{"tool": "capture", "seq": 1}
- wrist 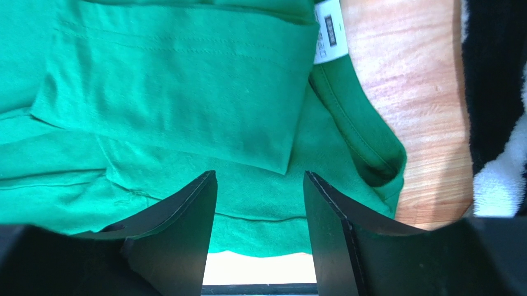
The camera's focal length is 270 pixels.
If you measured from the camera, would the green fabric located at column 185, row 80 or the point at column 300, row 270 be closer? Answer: the green fabric located at column 185, row 80
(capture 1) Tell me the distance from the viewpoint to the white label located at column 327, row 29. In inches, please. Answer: around 5.6 inches
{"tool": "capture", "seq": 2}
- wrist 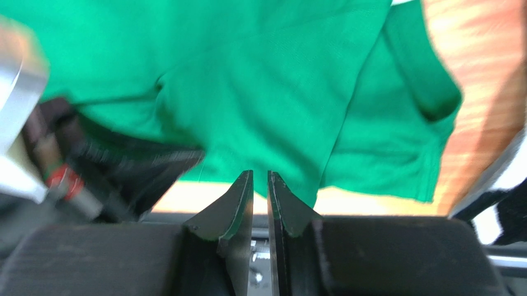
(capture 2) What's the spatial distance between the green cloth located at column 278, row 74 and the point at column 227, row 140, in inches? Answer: around 3.0 inches
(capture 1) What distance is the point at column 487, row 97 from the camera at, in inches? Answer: around 5.6 inches
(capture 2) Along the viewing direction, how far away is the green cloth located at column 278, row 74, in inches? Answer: around 7.9 inches
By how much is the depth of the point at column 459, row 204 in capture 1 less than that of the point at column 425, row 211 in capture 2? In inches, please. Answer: 1.7 inches
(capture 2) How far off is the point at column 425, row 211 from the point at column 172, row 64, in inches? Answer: around 9.8 inches
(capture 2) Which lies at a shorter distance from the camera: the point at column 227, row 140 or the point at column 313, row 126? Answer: the point at column 313, row 126
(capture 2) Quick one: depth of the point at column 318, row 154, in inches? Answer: around 8.4 inches
